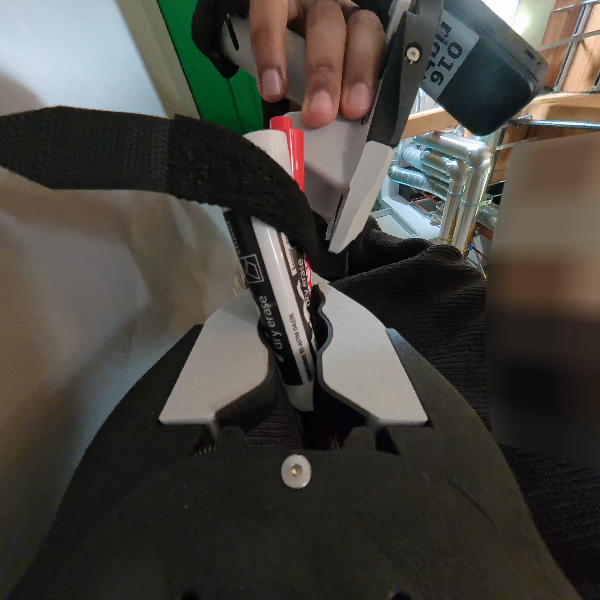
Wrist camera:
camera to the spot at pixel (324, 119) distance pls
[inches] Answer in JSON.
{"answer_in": 4.8}
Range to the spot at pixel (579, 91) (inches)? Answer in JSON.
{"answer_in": 84.8}
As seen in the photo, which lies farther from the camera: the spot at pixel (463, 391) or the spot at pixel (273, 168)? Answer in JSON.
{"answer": "spot at pixel (463, 391)"}
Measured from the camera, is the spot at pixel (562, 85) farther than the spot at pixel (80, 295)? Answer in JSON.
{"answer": true}
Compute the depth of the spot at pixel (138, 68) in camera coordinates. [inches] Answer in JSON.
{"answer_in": 7.8}
